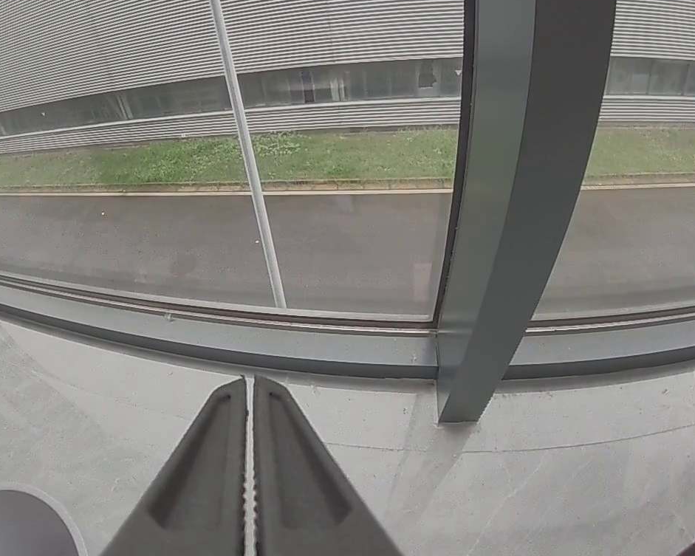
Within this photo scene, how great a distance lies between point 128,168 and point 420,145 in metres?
0.437

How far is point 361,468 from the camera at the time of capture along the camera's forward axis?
0.581 meters

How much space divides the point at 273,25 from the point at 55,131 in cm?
41.0

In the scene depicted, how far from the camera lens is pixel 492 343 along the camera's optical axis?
0.472 meters

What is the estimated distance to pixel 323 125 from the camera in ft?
1.489

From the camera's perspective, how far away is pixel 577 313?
693 mm

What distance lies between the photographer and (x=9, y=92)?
40.2 cm

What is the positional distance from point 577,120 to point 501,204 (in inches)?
4.02

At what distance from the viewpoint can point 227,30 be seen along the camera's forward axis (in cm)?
36.1

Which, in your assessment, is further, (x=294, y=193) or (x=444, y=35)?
(x=294, y=193)

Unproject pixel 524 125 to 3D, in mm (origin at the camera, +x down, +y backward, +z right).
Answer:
(-109, -280, 143)

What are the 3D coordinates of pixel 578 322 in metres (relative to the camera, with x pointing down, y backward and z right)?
(0.096, -0.692, 0.426)

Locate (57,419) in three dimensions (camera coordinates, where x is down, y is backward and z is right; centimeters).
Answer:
(30.4, -58.7, -51.8)

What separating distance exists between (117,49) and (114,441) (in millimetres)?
640

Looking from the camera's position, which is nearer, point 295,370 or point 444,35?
point 444,35

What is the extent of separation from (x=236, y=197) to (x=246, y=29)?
0.250 metres

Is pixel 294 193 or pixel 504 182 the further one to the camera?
pixel 294 193

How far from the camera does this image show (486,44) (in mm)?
328

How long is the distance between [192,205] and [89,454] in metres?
0.477

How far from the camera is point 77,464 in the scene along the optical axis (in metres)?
0.543

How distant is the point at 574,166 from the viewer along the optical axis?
0.301m
